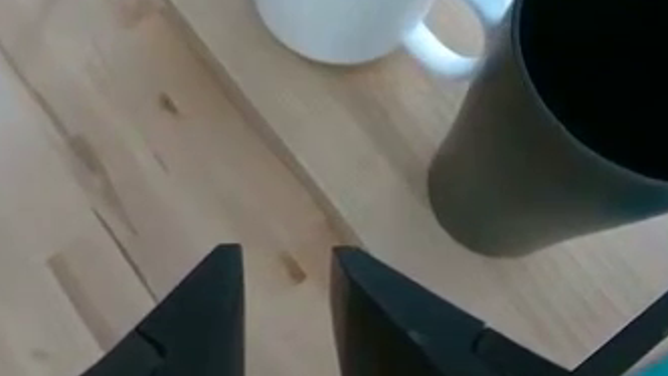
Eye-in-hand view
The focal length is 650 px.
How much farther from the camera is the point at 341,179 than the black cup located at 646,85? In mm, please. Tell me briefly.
70 millimetres.
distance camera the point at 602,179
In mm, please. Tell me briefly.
Depth: 169 millimetres.
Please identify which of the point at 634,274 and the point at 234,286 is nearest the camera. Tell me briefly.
The point at 234,286 is in front.
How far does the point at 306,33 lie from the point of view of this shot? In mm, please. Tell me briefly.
The camera is 277 millimetres from the point at 306,33.
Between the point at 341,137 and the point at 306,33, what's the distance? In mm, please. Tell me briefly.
Around 50 millimetres.
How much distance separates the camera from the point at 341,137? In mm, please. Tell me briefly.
I'd estimate 298 millimetres.
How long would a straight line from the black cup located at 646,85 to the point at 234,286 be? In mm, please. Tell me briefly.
approx 181 millimetres
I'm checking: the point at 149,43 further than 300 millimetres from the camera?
Yes
